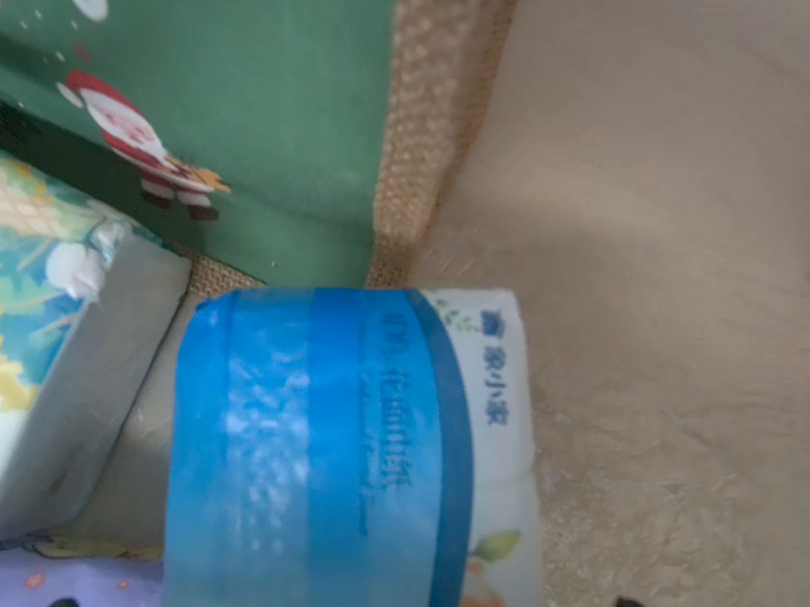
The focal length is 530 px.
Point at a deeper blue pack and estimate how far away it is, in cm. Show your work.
Location: (309, 483)
Opposite edges: (164, 551), (541, 551)
Span in the image = 541 - 164 = 377 px
Real span ~ 6.2 cm
Depth = focal length * real span / span in the image = 530 * 6.2 / 377 = 8.7 cm
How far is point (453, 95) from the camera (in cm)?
7.6
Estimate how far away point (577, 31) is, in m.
0.211
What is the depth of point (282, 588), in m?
0.084
